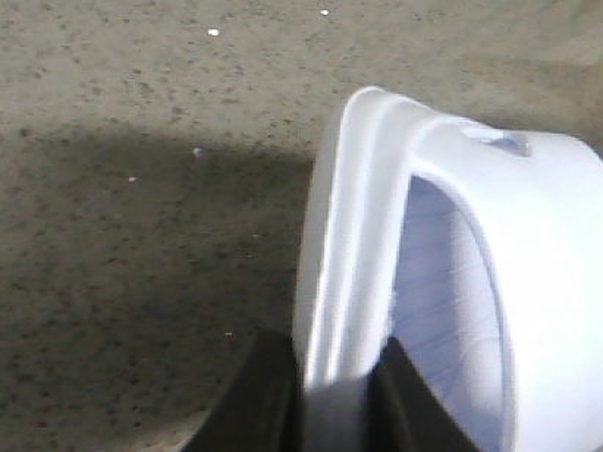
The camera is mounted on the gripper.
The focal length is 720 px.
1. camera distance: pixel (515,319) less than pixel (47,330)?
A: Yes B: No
A
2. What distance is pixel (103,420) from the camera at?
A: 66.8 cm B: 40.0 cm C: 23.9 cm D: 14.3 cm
C
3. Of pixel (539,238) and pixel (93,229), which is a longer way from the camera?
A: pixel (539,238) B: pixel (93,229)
B
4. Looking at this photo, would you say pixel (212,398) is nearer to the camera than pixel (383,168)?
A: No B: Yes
A
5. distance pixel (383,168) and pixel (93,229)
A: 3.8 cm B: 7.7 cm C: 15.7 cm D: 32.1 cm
C
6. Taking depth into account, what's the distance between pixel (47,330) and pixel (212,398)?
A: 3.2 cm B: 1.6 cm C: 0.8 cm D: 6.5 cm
D
